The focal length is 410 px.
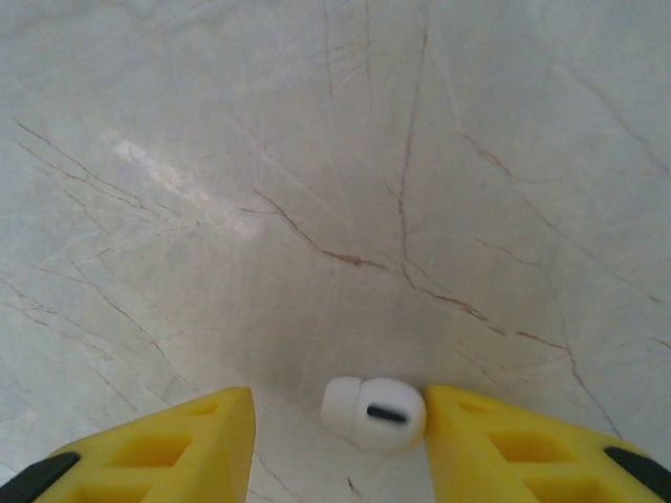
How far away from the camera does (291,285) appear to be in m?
0.09

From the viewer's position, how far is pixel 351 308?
0.09 meters

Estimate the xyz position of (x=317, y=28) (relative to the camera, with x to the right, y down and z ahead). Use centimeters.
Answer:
(-0.2, -3.7, 6.7)

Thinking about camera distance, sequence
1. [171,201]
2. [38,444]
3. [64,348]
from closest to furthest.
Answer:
[171,201]
[64,348]
[38,444]

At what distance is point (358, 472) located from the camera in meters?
0.11

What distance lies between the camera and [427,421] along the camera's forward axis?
0.286 feet

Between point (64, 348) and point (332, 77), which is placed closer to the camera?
point (332, 77)

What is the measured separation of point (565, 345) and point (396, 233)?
0.132 feet

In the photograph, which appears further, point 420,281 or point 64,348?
point 64,348

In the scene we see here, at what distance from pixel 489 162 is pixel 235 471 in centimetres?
7.3

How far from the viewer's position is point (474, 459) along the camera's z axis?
0.06 metres

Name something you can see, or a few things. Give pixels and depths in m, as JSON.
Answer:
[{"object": "white earbud", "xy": [374, 414], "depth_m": 0.084}]

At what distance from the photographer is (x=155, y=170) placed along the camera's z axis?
0.08m

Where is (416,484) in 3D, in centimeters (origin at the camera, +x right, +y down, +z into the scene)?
(2.2, 5.9, 10.5)

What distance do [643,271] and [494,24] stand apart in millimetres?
50

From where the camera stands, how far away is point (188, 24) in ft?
0.23

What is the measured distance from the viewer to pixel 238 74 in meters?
0.07
